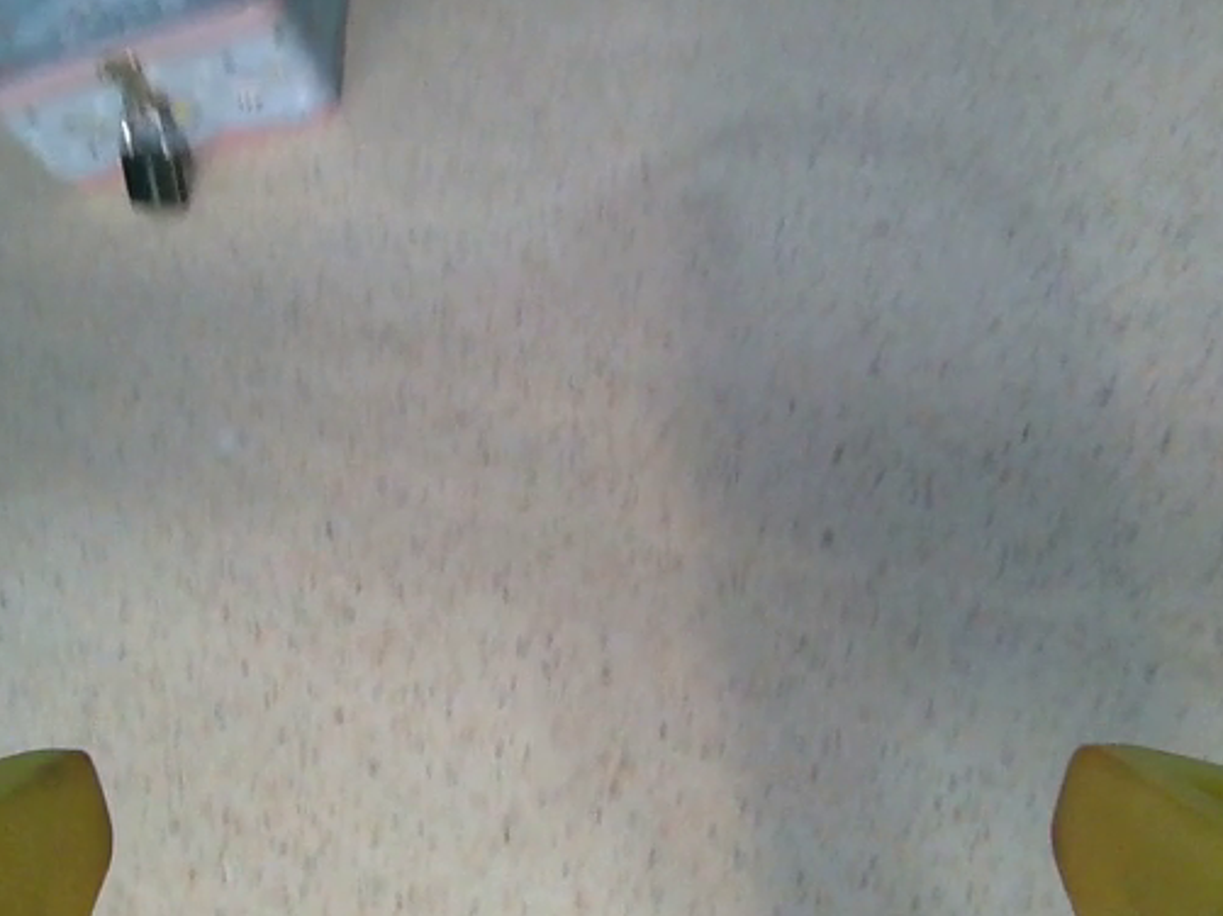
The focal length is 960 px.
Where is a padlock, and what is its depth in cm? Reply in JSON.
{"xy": [157, 154], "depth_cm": 48.0}
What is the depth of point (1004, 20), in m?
0.40
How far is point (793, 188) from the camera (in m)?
0.39
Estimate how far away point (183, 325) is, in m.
0.45
